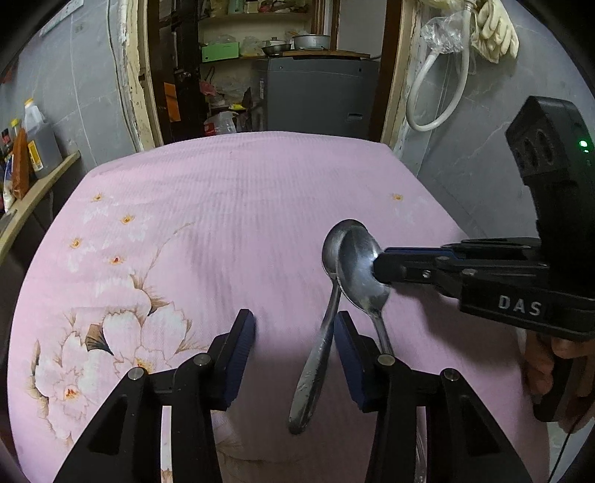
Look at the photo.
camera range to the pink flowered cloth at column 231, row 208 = 7.3 in
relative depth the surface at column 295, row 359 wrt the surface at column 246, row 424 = 0.9 in
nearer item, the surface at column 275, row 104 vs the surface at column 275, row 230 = The surface at column 275, row 230
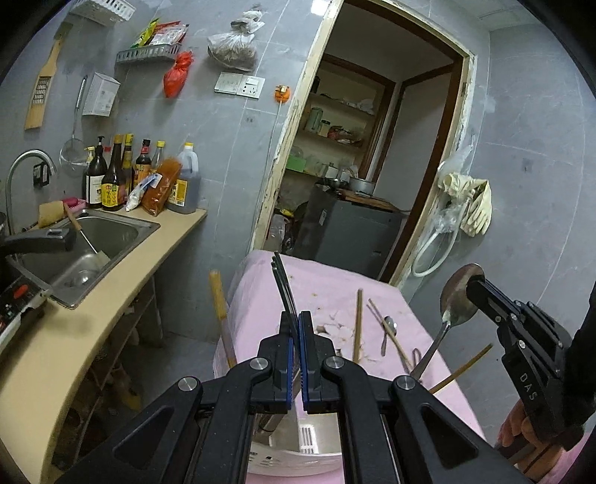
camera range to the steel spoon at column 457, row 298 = 5.8 in
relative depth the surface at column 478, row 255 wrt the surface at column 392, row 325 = 8.6 in
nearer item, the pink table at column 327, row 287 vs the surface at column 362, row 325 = The surface at column 362, row 325
